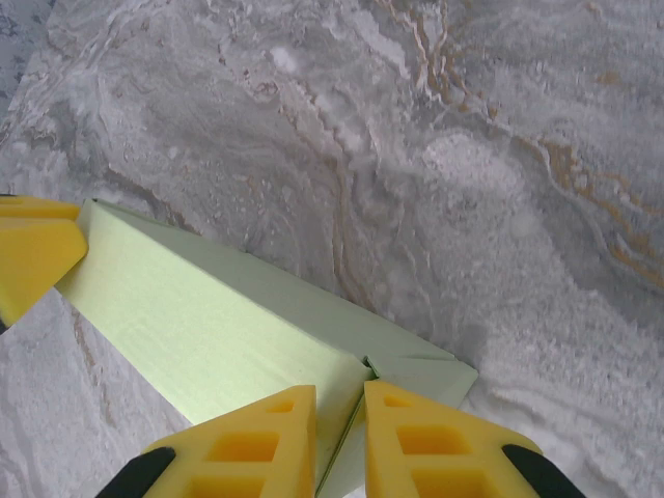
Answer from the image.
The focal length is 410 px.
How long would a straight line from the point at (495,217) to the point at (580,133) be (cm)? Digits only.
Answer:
5.1
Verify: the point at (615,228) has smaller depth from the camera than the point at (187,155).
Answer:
Yep
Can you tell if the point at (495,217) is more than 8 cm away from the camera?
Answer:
Yep
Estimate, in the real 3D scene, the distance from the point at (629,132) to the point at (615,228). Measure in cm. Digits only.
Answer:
4.3
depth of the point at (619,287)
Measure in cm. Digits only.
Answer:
15.9
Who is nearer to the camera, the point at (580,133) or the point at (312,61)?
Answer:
point at (580,133)
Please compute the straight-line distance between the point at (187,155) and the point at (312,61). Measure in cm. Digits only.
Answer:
11.9
